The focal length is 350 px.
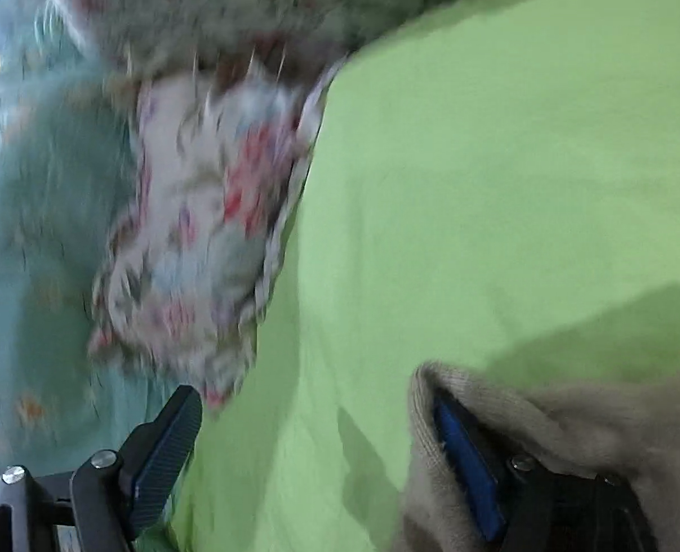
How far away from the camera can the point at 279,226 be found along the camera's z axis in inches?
10.87

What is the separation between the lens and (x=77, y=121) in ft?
1.016

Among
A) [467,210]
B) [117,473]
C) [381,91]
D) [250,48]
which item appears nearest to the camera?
[117,473]

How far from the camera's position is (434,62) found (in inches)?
4.65

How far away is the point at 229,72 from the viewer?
27.9 cm

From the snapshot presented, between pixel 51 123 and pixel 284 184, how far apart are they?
332 mm

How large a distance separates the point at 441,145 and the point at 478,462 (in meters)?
0.101

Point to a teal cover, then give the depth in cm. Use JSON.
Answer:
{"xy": [34, 265], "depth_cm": 31.5}

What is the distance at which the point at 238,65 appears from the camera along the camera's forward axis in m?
0.271

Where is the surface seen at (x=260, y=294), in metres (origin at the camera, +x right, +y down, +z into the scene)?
(-0.072, 0.017, 0.309)

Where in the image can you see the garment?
(569, 434)

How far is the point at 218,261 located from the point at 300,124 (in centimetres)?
15.1

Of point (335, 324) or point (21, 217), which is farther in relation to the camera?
point (21, 217)

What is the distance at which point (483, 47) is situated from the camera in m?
0.094

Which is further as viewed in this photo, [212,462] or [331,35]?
[212,462]

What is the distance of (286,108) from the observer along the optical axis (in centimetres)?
27.1

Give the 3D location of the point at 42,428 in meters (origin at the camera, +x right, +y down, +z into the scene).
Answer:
(-0.422, 0.212, 0.323)

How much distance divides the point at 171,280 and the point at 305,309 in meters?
0.194

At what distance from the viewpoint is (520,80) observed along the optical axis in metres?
0.082
